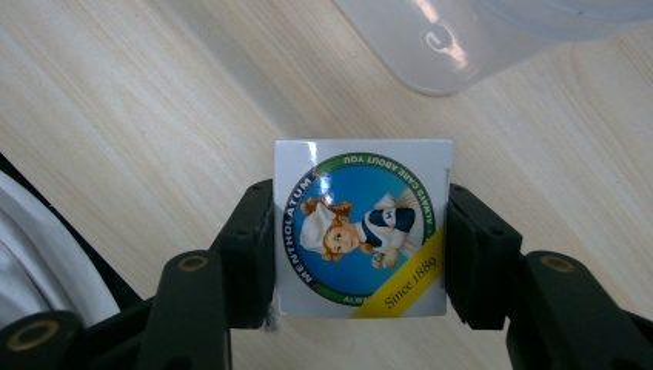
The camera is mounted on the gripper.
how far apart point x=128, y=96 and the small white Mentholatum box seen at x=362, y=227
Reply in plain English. My estimate is 5.7 inches.
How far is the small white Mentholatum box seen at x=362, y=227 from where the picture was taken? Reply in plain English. Maybe 3.4 inches.
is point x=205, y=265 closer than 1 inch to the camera Nope.
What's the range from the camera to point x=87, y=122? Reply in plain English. Roughly 6.5 inches from the viewpoint.
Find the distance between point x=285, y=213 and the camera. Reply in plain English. About 3.4 inches from the camera.
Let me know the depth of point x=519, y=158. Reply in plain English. 6.8 inches, roughly.
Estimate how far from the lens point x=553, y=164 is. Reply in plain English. Roughly 6.8 inches from the viewpoint.
